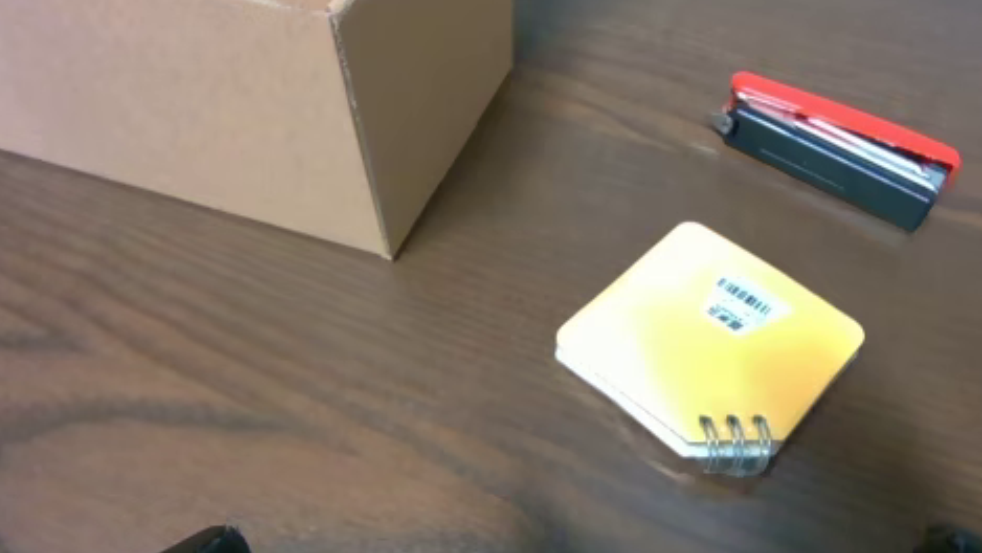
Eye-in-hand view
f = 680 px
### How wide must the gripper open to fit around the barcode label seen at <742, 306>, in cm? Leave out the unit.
2.1

